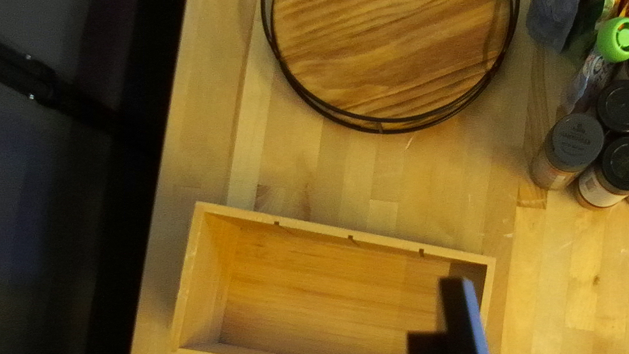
1. How far into the scene is the spot at pixel 13,207, counting from the camera?
1) 43.9 inches
2) 18.7 inches
3) 28.6 inches
3)
2. Tell me: the spot at pixel 371,118 or the spot at pixel 30,7, which is nearer the camera?
1) the spot at pixel 30,7
2) the spot at pixel 371,118
2)
3. How far does the spot at pixel 90,309 lie from the point of view of this shot?
1) 9.3 inches
2) 33.8 inches
3) 22.0 inches
4) 14.3 inches
2)
4. I'd like the distance from the camera to the spot at pixel 331,312.
1) 11.4 inches
2) 5.2 inches
3) 24.7 inches
3)
5. Tell me how far into the scene the spot at pixel 419,70 sits, measured from the camera.
1) 43.1 inches
2) 14.8 inches
3) 25.3 inches
4) 73.5 inches
3)
6. The spot at pixel 468,298 is how far from the camera?
1) 3.6 inches
2) 5.1 inches
3) 7.2 inches
2)
7. Please estimate how far the spot at pixel 419,70 lies from the spot at pixel 468,298.
1) 21.0 inches
2) 38.1 inches
3) 69.2 inches
4) 11.5 inches
1)
